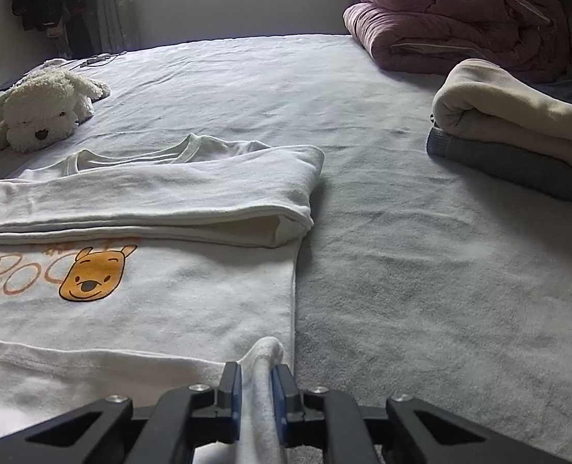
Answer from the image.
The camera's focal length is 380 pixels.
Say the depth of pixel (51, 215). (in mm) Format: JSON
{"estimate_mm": 289}
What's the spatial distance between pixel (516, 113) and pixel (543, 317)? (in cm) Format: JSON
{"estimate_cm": 20.5}
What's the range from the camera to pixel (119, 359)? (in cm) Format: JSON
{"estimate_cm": 15.1}
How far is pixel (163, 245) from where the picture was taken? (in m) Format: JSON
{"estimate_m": 0.253}
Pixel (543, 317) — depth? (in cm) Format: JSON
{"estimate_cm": 19.6}
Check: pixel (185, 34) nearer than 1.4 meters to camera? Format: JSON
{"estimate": false}
